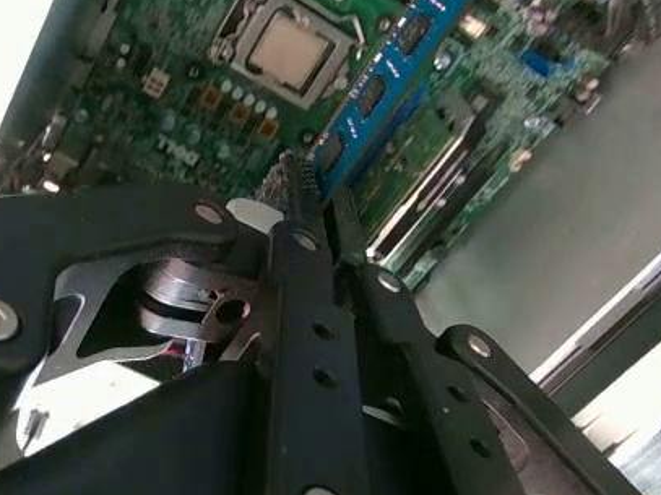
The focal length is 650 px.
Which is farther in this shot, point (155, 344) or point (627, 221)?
point (627, 221)

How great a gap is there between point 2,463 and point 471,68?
340 millimetres

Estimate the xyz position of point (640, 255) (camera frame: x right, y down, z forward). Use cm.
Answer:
(13.5, 0.4, 29.6)

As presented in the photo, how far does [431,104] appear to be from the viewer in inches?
13.70

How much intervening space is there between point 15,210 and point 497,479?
76mm

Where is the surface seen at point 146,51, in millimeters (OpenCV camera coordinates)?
(-100, -107, 341)

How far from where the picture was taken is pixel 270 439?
0.237 feet

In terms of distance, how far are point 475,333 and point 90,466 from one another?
84 mm

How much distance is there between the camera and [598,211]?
0.332 metres

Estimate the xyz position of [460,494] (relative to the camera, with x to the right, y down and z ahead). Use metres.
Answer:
(0.015, 0.029, 0.078)

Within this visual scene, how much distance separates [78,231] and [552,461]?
0.269 ft

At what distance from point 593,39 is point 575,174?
0.232ft

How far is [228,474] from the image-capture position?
7.3 cm

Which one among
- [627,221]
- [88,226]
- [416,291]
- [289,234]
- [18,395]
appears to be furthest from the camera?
[416,291]

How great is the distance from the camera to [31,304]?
3.02 inches

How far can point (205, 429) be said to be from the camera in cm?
7.8

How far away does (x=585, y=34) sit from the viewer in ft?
1.089

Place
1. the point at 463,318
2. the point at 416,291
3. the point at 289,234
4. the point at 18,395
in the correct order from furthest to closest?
1. the point at 416,291
2. the point at 463,318
3. the point at 289,234
4. the point at 18,395

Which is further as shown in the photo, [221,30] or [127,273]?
[221,30]

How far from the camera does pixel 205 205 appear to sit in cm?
11.8

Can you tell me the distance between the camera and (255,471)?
71mm

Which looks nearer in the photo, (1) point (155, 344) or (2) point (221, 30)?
(1) point (155, 344)
